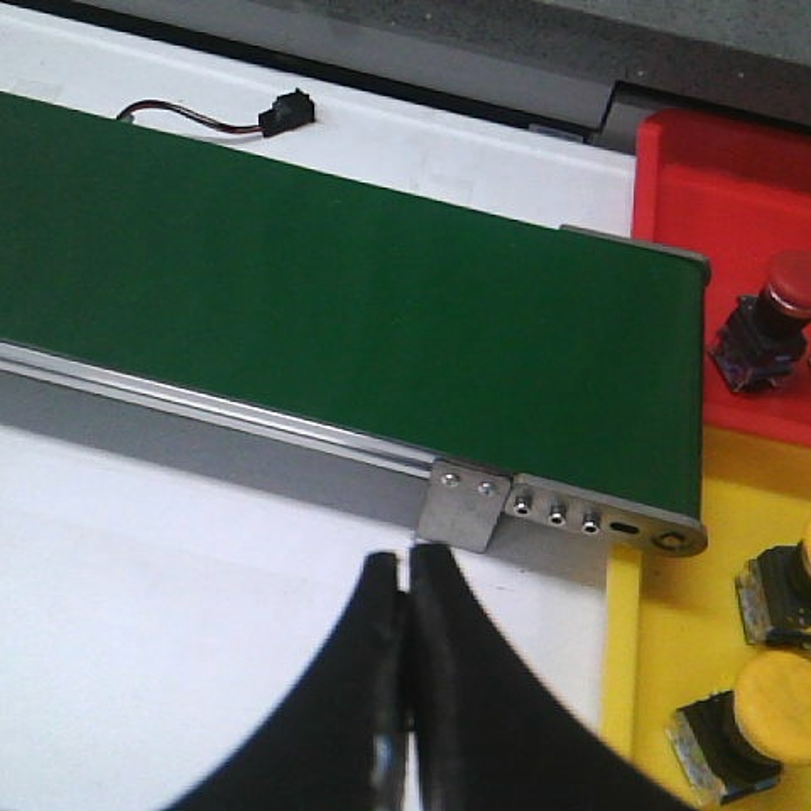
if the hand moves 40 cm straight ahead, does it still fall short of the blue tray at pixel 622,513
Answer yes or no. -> This photo doesn't show any blue tray.
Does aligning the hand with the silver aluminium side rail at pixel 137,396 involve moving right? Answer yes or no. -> no
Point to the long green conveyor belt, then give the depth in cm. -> 255,304, 37.9 cm
